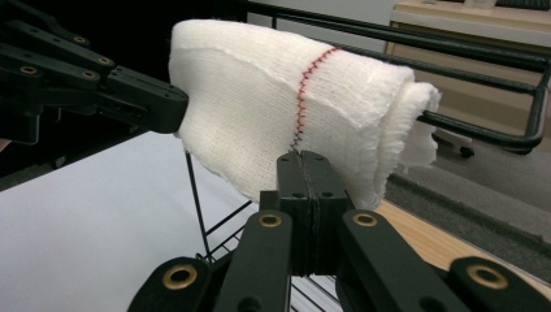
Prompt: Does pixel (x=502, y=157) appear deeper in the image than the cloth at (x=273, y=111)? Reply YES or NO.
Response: YES

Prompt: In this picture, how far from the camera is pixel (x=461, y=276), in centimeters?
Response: 5.1 cm

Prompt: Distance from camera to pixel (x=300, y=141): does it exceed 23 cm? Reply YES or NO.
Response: NO

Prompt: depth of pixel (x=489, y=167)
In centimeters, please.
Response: 148.6 cm

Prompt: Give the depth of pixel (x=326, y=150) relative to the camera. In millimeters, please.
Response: 113 mm

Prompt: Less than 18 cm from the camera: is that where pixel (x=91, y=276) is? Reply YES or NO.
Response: NO

